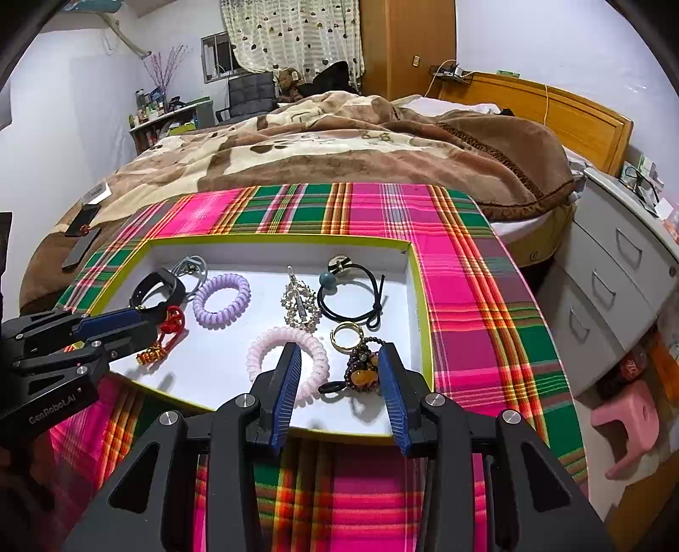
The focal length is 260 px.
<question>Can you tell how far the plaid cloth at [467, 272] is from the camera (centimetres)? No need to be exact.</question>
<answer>23</answer>
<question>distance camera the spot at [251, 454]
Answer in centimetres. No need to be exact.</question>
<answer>6</answer>
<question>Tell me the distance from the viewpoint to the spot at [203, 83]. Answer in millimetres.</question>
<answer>1717</answer>
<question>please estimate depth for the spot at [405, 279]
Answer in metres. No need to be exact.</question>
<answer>0.21</answer>
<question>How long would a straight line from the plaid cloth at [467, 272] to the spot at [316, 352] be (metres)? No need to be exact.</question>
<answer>0.16</answer>
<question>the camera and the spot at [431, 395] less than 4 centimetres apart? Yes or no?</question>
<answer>No</answer>
